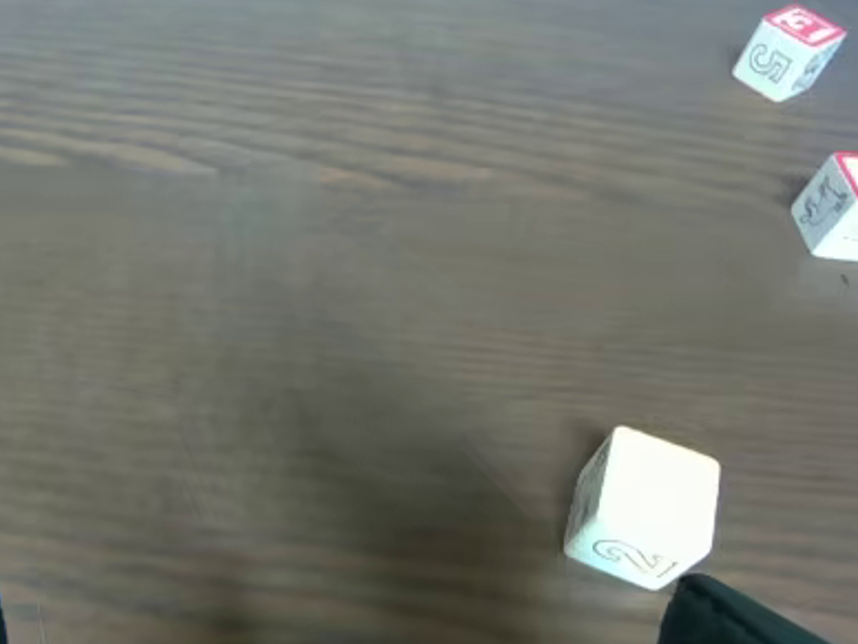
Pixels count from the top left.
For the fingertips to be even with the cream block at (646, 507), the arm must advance 79mm.
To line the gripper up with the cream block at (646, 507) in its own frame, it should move 84mm to the right and 45mm down.
